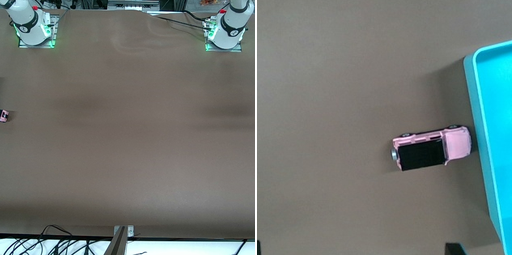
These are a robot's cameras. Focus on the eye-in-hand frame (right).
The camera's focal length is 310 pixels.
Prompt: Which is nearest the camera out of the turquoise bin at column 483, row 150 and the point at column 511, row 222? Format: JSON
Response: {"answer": "turquoise bin at column 483, row 150"}

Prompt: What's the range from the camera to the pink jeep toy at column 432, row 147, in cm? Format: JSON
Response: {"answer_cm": 50.3}

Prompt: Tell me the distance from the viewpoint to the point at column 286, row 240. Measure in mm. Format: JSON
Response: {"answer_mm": 592}

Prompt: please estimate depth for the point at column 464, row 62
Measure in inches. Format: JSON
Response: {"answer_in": 20.2}

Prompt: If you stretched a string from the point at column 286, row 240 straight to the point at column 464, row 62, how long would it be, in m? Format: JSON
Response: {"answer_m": 0.461}

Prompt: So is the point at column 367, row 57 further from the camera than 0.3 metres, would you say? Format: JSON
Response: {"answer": true}

